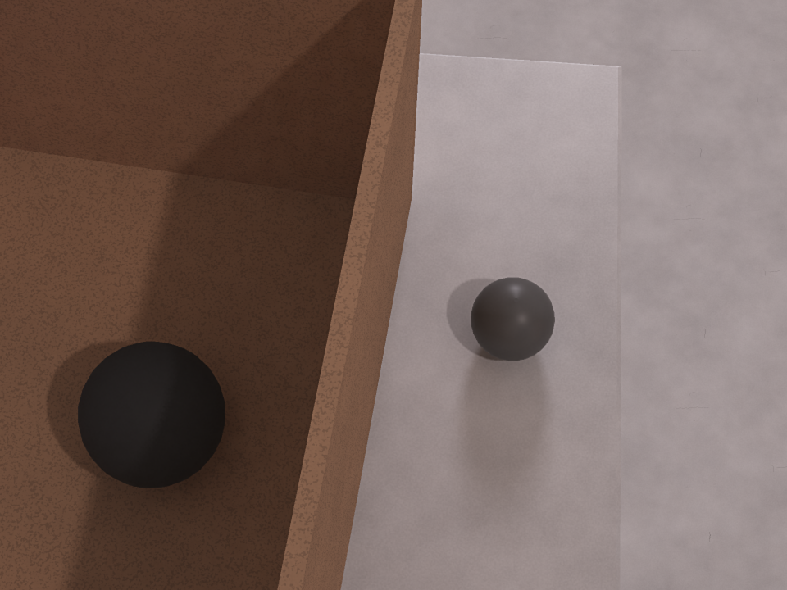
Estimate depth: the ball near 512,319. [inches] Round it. The distance from the camera to the ball near 512,319 is 25 inches.
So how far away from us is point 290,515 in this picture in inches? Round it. The range from the camera to point 290,515 is 25 inches.
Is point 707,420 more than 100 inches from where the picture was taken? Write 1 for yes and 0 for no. 0
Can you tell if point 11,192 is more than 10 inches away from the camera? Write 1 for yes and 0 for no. 1
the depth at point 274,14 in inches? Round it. The distance from the camera to point 274,14 is 23 inches.
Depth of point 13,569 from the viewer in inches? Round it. The depth at point 13,569 is 25 inches.
